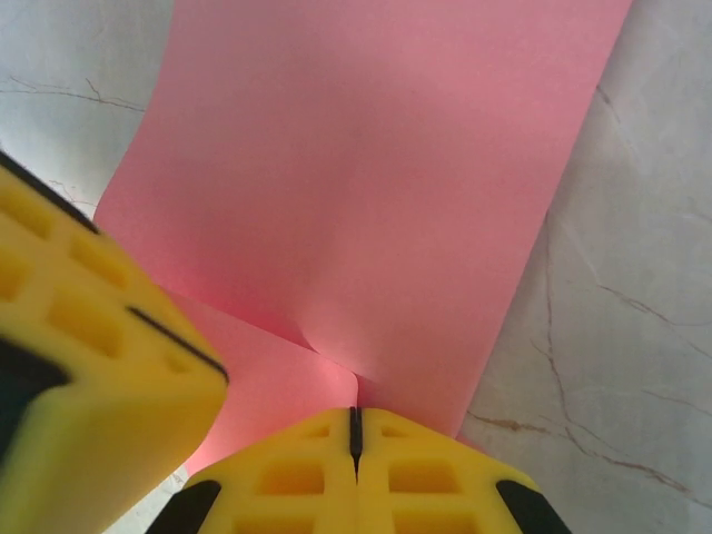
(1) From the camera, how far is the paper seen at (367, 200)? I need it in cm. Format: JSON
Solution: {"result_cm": 8.9}
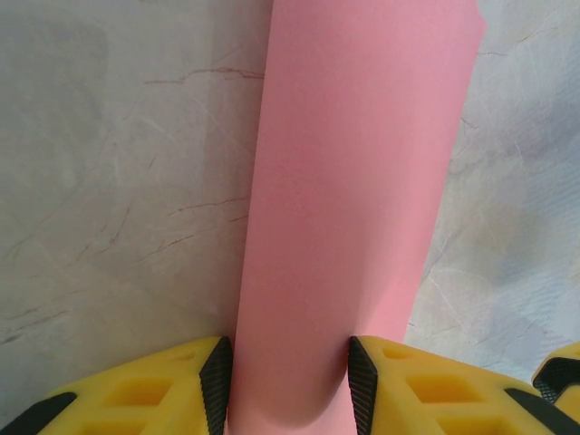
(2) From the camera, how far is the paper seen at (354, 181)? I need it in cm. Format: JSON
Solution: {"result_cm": 8.6}
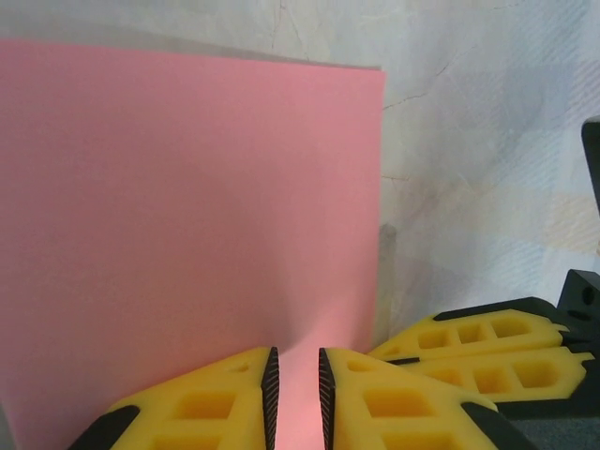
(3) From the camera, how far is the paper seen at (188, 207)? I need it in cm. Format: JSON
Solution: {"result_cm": 7.0}
